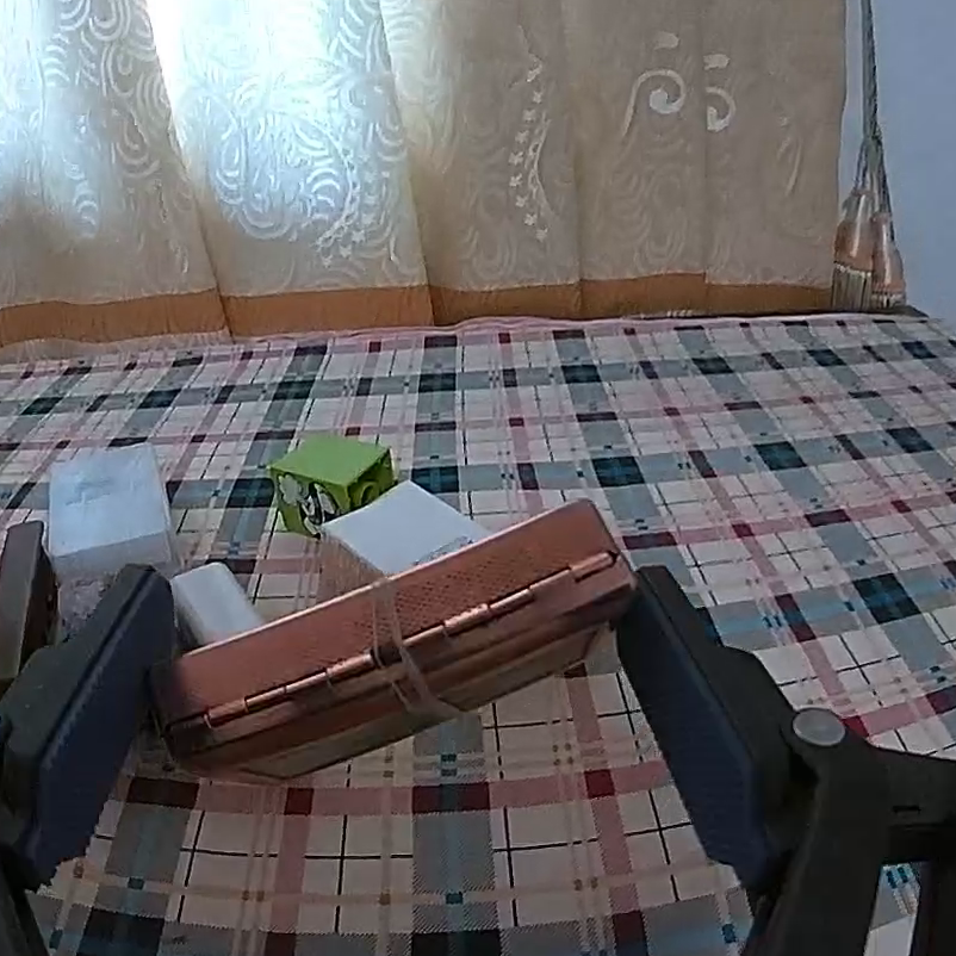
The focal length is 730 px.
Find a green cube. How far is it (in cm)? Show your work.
Location: (326, 477)
Endpoints: (278, 505), (379, 445)
Span in pixels = √((379 - 278)² + (505 - 445)²) = 117 px
Real span ≈ 4.9 cm
Depth = focal length · real span / span in pixels = 730 · 4.9 / 117 = 30.6 cm
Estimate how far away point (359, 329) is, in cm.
50.5
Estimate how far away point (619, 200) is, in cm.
46.4
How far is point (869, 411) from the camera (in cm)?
34.3
